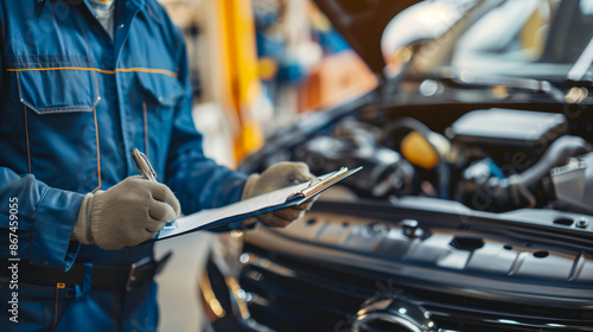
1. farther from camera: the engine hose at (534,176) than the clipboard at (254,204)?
Yes
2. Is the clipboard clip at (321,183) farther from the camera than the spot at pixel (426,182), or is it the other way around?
The spot at pixel (426,182)
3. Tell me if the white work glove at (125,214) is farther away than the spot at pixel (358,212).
No
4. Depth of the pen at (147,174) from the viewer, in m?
0.86 metres
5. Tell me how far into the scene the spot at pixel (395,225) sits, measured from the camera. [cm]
117 centimetres
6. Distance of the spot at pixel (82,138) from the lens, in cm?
89 centimetres
